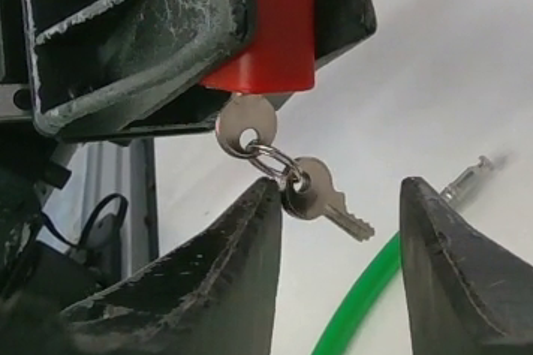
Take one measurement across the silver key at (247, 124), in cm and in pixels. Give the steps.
Physical size ≈ 1.4 cm
Edges: (223, 149), (269, 103)
Size in the image = √((269 − 223)² + (149 − 103)²) = 65 px
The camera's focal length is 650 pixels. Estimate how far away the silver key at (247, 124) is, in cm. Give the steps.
Distance from the camera = focal length × physical size / size in the image = 650 × 1.4 / 65 = 14.0 cm
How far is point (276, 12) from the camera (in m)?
0.124
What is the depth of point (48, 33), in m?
0.162
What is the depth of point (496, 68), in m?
0.385
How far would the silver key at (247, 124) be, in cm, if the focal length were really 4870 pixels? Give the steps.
Distance from the camera = focal length × physical size / size in the image = 4870 × 1.4 / 65 = 104.9 cm
